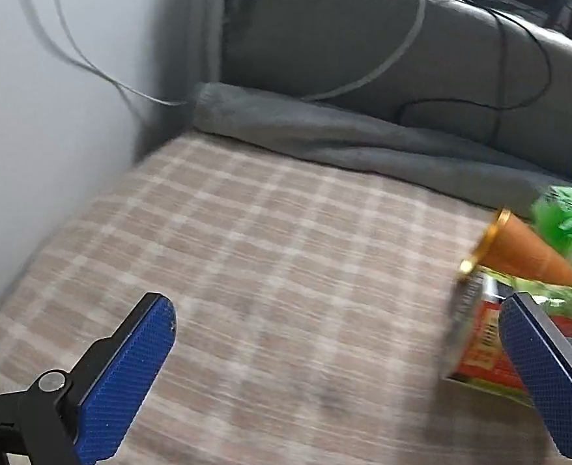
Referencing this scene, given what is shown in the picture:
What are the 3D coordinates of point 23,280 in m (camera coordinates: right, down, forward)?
(-0.202, 0.043, 0.259)

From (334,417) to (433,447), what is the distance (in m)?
0.063

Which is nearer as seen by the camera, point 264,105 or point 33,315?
point 33,315

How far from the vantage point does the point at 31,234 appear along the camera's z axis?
1.042 ft

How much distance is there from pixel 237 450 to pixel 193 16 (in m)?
0.453

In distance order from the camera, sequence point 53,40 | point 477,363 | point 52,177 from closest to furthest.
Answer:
point 477,363, point 53,40, point 52,177

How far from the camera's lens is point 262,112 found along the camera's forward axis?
1.353 ft

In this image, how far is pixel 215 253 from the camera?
1.008 ft

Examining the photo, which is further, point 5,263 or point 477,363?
point 5,263

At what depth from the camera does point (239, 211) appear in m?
0.348

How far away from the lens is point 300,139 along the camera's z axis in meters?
0.415

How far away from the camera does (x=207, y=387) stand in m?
0.223

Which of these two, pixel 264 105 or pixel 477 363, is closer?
pixel 477 363

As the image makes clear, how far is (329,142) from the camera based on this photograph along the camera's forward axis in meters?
0.414

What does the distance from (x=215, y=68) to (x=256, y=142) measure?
12.1 centimetres

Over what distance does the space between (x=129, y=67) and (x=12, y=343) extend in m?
0.296

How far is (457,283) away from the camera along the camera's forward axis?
312 mm

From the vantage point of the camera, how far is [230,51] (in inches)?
17.25

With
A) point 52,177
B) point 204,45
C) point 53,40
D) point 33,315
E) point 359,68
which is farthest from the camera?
point 204,45

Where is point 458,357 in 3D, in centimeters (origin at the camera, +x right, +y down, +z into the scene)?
(9.6, 7.5, 20.8)

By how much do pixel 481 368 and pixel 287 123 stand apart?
30.5 cm

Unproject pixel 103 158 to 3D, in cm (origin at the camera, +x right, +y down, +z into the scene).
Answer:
(-19.8, -7.3, 39.4)

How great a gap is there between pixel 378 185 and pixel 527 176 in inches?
6.63
